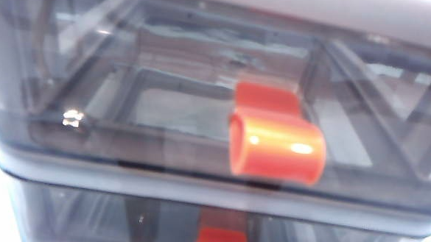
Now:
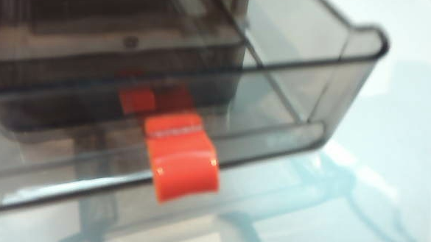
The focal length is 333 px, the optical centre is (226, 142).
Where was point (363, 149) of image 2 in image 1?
out of view
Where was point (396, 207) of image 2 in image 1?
out of view
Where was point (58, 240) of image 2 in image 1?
out of view
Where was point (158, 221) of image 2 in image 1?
out of view
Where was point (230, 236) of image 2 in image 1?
out of view
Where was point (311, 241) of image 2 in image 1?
out of view
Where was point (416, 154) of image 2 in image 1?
out of view
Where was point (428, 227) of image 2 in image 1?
out of view
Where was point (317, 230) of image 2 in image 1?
out of view
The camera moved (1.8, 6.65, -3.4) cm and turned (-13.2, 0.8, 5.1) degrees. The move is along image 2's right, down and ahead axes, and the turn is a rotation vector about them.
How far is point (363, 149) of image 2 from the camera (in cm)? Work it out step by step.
Same point in image 1: out of view, so can't triangulate
Depth by eye ≈ 22.0 cm
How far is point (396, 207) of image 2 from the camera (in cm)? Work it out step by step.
Same point in image 1: out of view, so can't triangulate
Depth by eye ≈ 18.9 cm
